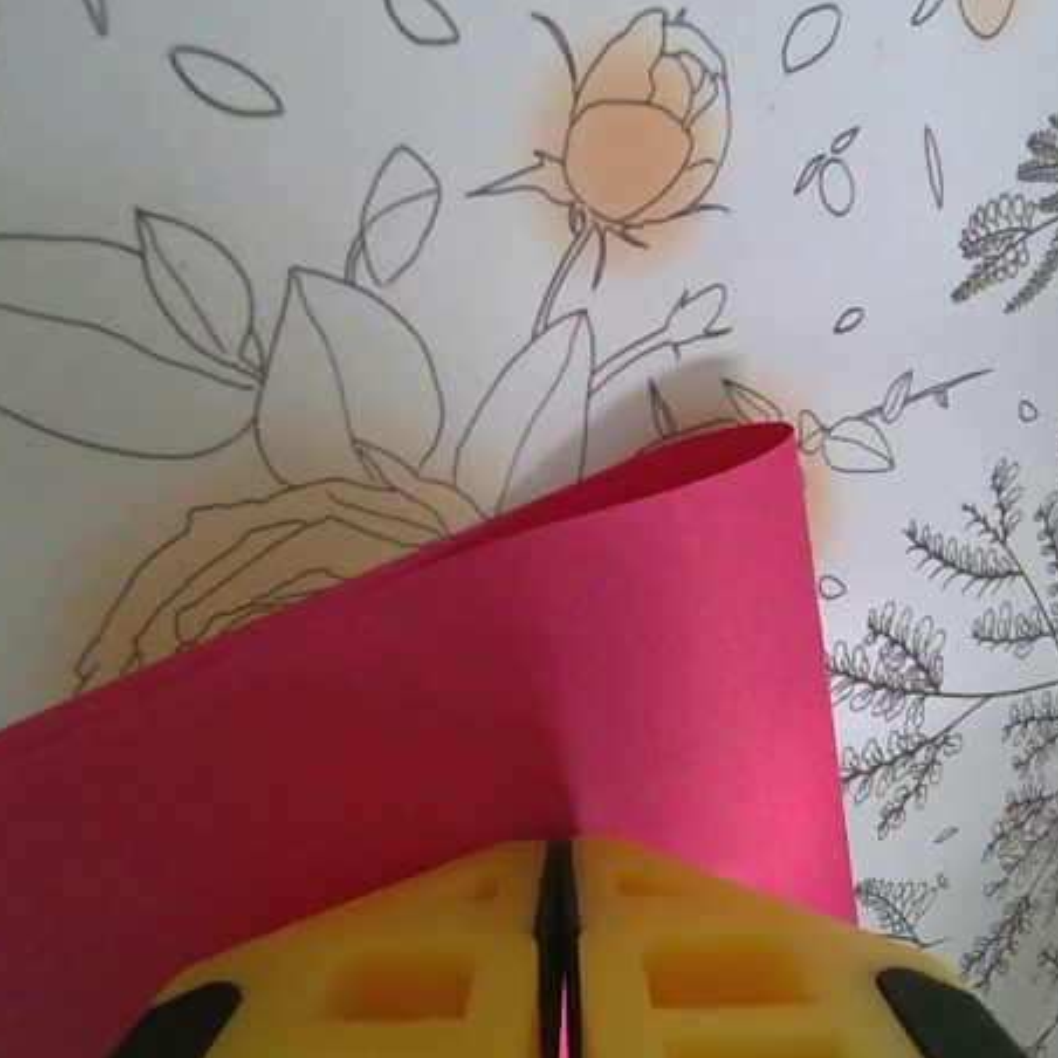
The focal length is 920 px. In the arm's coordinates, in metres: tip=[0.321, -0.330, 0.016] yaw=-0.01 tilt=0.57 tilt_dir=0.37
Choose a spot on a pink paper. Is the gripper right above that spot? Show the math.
Pink paper: pixel (595, 663)
Going straight down, the gripper lands at: (553, 872)
Error right in the picture: about 0.003 m
Error up in the picture: about 0.024 m
Picture right, in the arm's axes = (cos(yaw), sin(yaw)) = (cos(-0.01), sin(-0.01)) = (1.000, -0.010)
Picture up, in the arm's axes = (-sin(yaw), cos(yaw)) = (0.010, 1.000)
Move = error right * picture right + error up * picture up = 0.003 * (1.000, -0.010) + 0.024 * (0.010, 1.000) = (0.003, 0.024) m
New position = tip + move = (0.321, -0.330) + (0.003, 0.024) = (0.324, -0.306) m
Length of the move = sqrt(0.003^2 + 0.024^2) = 0.024 m
Lined up (within 0.02 m)? 0.024 >= 0.02, so no
